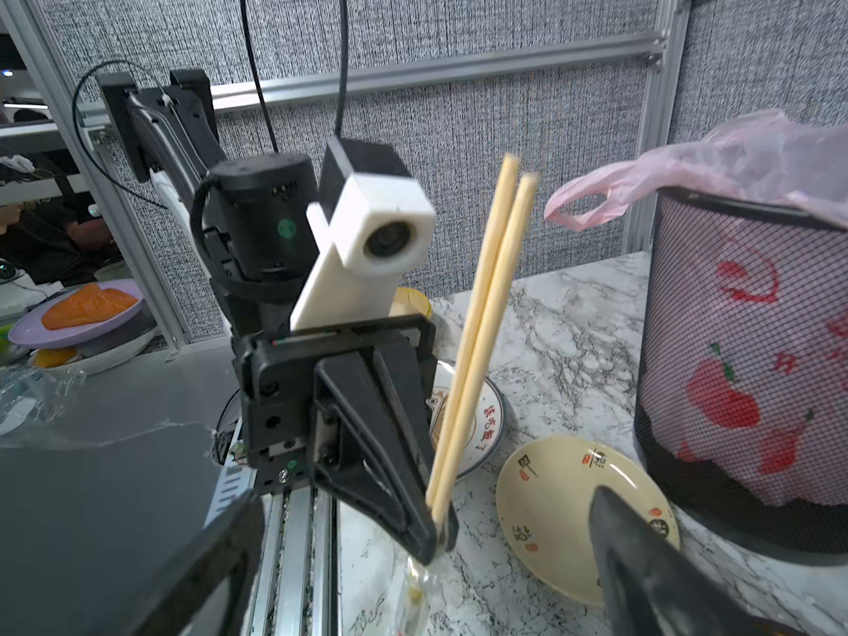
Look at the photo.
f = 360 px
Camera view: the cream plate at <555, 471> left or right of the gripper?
right
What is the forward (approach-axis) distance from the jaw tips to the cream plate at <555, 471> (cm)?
20.4cm
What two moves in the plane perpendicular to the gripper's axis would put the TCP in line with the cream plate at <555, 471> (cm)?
13.3cm right, 22.4cm down
